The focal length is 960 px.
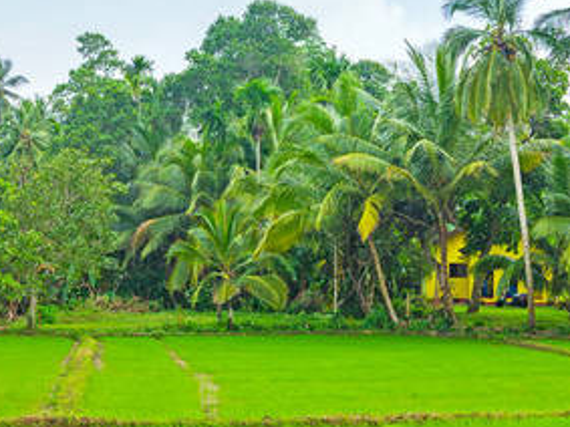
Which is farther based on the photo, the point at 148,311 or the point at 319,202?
the point at 148,311

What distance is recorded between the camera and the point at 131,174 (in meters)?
41.8

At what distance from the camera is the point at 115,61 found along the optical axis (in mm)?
49459

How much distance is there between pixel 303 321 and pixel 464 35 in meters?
8.66

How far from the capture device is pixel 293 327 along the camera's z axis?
83.0 feet

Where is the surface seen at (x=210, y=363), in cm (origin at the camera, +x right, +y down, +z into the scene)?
(-129, 262, 1700)

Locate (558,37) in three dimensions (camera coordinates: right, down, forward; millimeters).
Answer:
(7156, -4602, 24757)

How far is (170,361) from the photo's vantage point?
56.9 feet

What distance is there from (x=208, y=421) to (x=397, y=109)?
15784 millimetres

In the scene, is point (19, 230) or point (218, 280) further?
point (218, 280)

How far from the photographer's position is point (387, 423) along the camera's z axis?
10.4 metres

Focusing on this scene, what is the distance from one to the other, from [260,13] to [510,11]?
27305 millimetres

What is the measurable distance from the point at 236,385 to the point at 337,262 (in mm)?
14547

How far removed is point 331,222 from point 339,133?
88.0 inches

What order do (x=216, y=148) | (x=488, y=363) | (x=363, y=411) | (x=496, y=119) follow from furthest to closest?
(x=216, y=148) > (x=496, y=119) > (x=488, y=363) > (x=363, y=411)

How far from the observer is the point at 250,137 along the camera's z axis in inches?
1375

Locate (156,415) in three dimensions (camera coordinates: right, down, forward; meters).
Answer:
(-1.42, 2.23, 10.78)

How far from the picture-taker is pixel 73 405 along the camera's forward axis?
38.4 ft

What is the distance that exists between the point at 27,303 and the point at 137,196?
400 inches

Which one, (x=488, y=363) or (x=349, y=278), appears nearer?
(x=488, y=363)

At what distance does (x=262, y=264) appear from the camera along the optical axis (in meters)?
28.6

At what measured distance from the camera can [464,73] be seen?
23.1 meters

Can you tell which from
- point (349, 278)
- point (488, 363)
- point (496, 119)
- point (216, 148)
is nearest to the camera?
point (488, 363)
